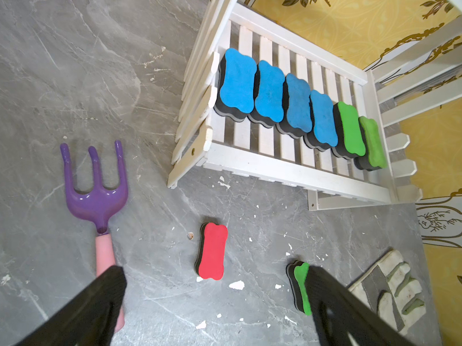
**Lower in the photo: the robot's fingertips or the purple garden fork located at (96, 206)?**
the robot's fingertips

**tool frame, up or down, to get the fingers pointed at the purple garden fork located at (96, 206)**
down

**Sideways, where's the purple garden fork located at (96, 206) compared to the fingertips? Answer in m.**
0.150m to the left

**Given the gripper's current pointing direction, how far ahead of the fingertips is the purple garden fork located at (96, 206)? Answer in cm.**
roughly 14.1cm

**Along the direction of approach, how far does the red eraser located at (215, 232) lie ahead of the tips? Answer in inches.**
roughly 6.0in

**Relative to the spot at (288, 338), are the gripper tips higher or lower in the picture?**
higher

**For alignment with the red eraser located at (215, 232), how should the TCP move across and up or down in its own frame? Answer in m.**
0.006m to the right, 0.122m down

